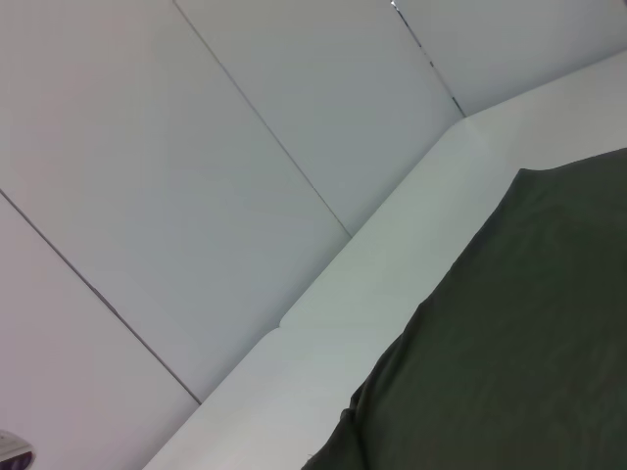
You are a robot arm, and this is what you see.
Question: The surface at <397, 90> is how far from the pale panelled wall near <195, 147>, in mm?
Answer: The pale panelled wall near <195, 147> and the surface at <397, 90> sit about 424 mm from each other.

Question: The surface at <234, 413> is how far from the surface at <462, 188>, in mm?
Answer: The surface at <462, 188> and the surface at <234, 413> sit about 460 mm from each other.

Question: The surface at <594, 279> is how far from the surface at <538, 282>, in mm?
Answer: The surface at <538, 282> and the surface at <594, 279> sit about 58 mm from each other.

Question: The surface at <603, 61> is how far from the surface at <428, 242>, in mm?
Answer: The surface at <428, 242> and the surface at <603, 61> sit about 430 mm from each other.

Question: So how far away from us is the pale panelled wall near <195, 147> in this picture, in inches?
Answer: Relative to the camera, the pale panelled wall near <195, 147> sits at a depth of 36.6 in.

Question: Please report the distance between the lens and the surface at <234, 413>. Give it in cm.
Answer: From the lens, the surface at <234, 413> is about 77.9 cm away.

